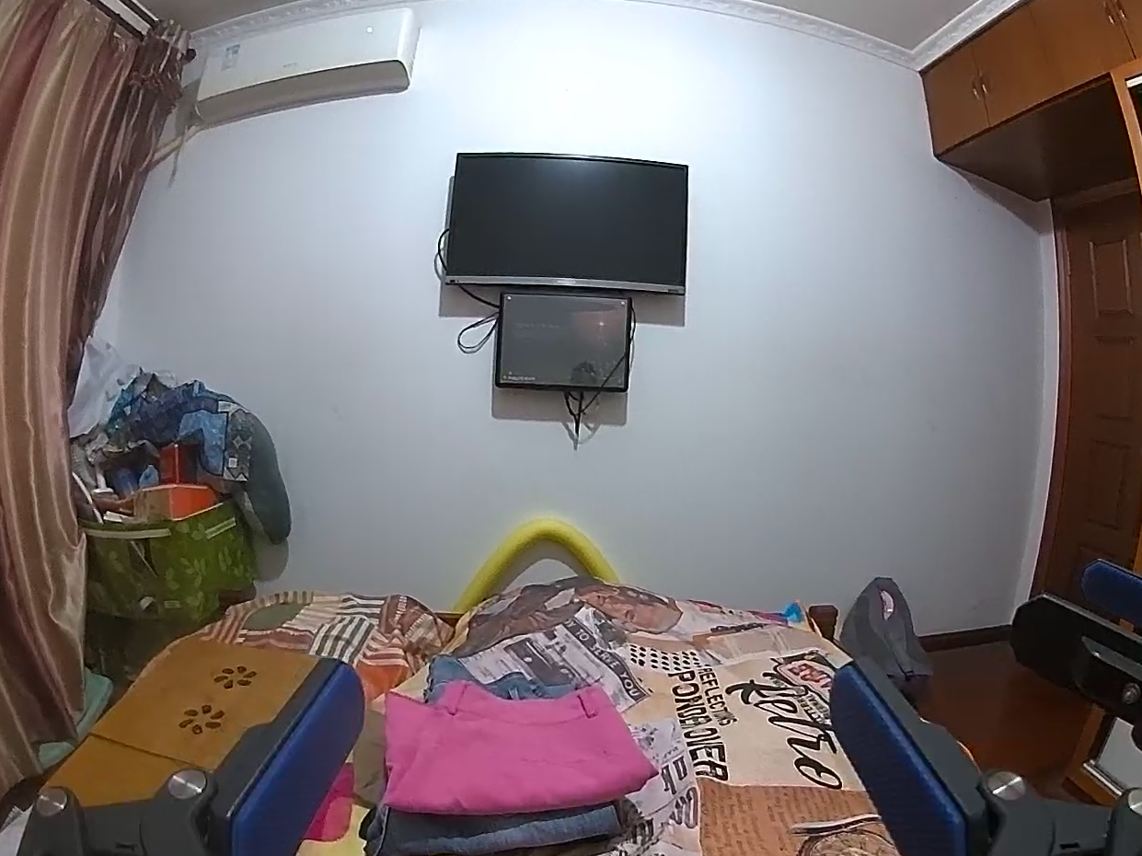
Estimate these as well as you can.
- more distant of the bed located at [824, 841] / the smaller screen: smaller screen
- more distant of the pink pants / the white air conditioner: white air conditioner
- the smaller screen span across (meters): 0.41
- distance between the white air conditioner located at [301, 63] and the pink pants located at [508, 745] (meters): 2.09
- the black TV camera depth (meters): 1.55
